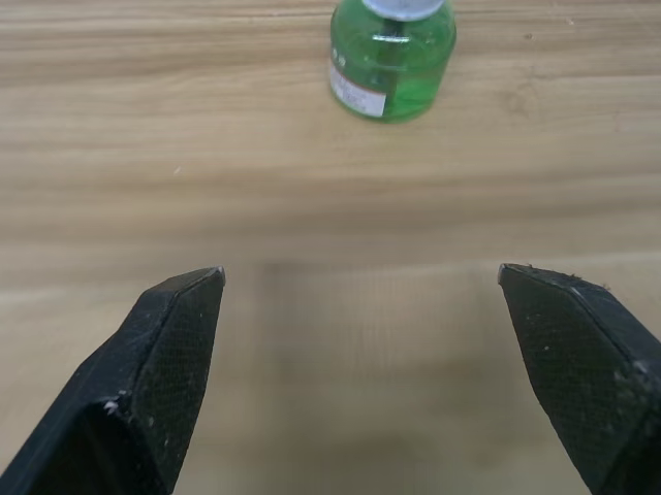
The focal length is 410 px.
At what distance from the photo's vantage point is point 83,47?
0.165 m

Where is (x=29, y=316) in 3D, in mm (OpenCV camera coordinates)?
(-90, 21, 120)

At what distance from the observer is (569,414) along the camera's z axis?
73mm

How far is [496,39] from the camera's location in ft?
0.565

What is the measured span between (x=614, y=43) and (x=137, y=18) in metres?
0.203

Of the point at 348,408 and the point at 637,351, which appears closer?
the point at 637,351

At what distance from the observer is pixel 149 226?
0.135 m

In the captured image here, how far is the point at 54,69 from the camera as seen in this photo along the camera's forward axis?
6.36 inches

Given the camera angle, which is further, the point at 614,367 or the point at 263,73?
the point at 263,73

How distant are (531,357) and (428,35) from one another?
0.100 meters

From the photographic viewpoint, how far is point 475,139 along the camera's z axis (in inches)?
5.98

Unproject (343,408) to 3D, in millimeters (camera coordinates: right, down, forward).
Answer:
(4, 44, 109)

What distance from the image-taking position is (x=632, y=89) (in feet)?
0.538

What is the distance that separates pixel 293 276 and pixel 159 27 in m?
0.125

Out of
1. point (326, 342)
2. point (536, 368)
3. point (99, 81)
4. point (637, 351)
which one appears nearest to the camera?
point (637, 351)

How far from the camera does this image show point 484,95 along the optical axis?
16.0cm

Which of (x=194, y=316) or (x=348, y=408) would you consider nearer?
(x=194, y=316)

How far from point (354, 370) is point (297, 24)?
143 mm

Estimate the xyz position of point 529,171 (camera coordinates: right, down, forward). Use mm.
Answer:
(72, -27, 147)

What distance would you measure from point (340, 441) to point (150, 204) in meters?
0.097

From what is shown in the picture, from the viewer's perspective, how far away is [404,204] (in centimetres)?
14.0

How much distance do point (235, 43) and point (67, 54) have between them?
0.223 feet

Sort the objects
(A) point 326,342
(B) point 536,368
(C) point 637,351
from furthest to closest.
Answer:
(A) point 326,342 → (B) point 536,368 → (C) point 637,351
